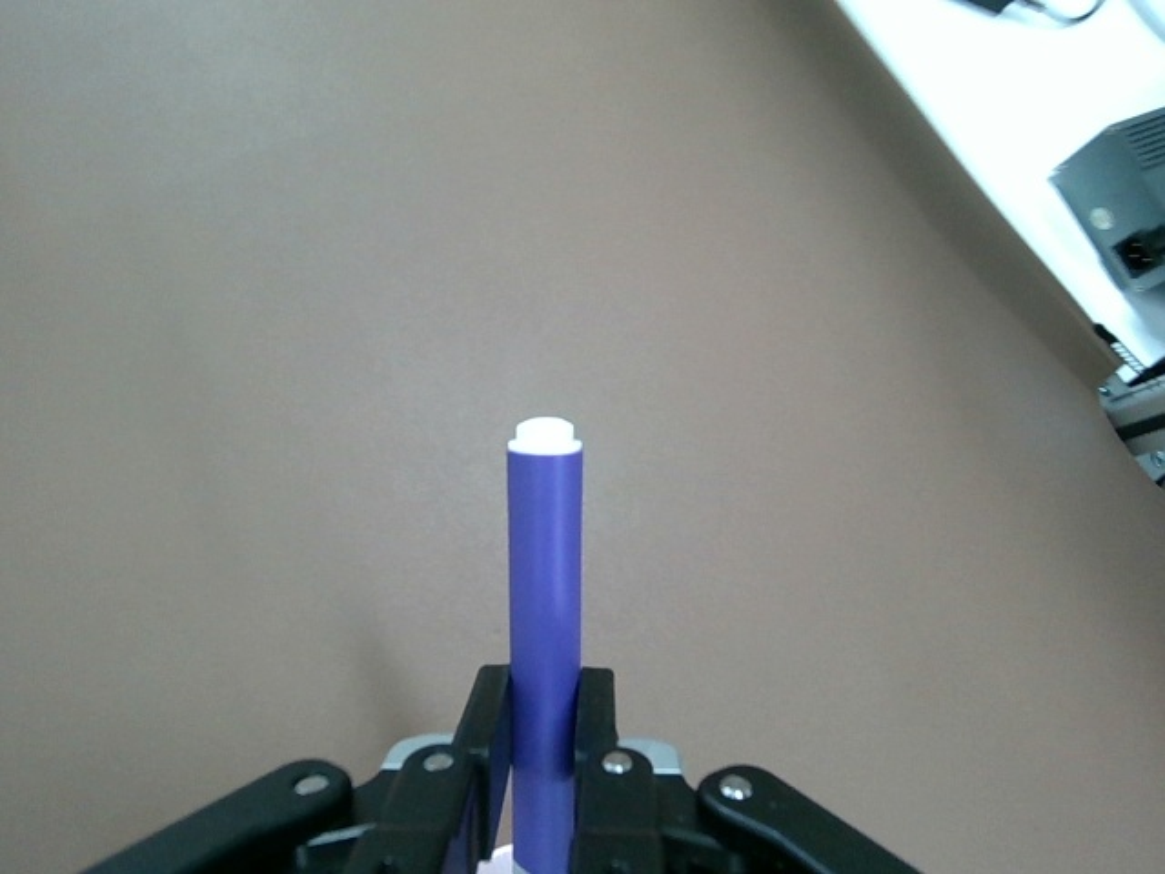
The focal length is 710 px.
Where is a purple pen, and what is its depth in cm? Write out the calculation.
Pixel: (543, 454)
Edges: (512, 645), (579, 645)
Span in the image = 579 - 512 = 67 px
Actual span ≈ 1.4 cm
Depth = focal length · actual span / span in the image = 710 · 1.4 / 67 = 14.8 cm
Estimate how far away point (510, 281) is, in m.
0.424
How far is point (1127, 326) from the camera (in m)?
0.519
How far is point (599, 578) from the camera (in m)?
0.380
